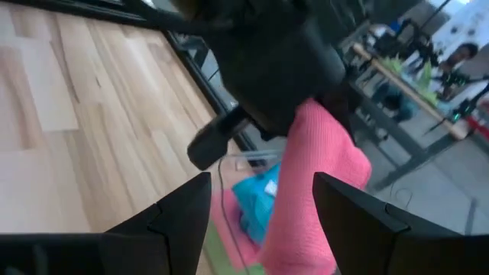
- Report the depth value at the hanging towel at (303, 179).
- roughly 147 millimetres
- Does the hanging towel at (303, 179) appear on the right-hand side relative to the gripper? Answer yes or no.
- yes
